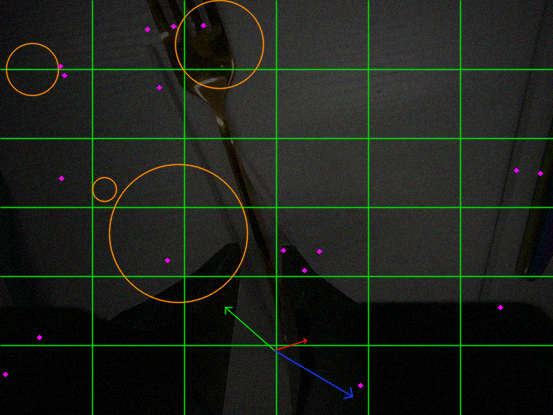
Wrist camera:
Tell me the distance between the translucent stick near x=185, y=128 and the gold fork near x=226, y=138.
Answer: 1.7 cm
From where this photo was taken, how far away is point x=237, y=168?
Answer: 14.2 cm
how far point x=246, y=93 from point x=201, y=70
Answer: 1.9 cm
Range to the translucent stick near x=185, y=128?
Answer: 13.6 cm
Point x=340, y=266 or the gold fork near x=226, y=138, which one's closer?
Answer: the gold fork near x=226, y=138
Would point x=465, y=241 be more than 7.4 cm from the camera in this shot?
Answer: yep
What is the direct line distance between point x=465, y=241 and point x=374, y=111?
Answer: 7.8 cm
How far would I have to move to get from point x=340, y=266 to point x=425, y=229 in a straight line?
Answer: 4.3 cm
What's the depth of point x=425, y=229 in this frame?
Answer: 15.7 cm
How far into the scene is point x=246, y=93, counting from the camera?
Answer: 13.3 cm
